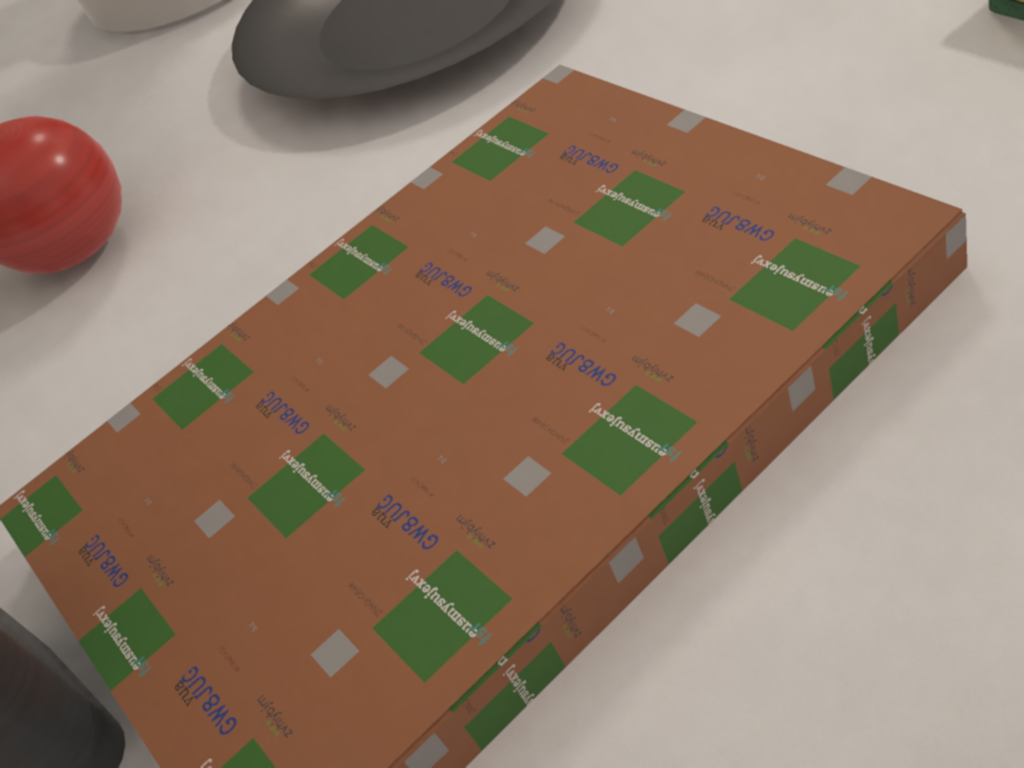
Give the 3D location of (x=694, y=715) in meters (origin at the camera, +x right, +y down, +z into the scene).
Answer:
(0.040, 0.072, 0.245)

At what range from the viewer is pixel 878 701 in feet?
0.77

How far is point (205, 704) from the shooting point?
262 mm

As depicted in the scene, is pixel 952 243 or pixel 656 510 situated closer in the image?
pixel 656 510

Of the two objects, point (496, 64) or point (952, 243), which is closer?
point (952, 243)

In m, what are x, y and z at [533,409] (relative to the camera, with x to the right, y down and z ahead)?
(0.006, 0.007, 0.291)

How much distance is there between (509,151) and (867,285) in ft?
0.45

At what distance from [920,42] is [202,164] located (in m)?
0.28

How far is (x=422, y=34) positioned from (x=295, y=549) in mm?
270

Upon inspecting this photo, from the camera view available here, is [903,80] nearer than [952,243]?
No

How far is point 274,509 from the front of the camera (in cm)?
29.6

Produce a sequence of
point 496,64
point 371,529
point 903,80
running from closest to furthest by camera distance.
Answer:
point 371,529 → point 903,80 → point 496,64

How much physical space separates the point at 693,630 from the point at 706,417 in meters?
0.05

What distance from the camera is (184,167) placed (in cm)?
47.3

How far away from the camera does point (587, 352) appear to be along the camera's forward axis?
11.76 inches

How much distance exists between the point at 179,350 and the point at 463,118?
0.14 meters

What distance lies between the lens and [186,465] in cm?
31.8

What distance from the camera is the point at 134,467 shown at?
32.5 centimetres

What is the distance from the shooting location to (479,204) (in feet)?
1.17

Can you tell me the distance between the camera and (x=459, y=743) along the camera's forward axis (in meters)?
0.25

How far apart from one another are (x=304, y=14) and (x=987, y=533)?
0.39m

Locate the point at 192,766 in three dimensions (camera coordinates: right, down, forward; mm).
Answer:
(-71, 86, 252)

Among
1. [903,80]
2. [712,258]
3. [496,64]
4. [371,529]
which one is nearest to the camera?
[371,529]
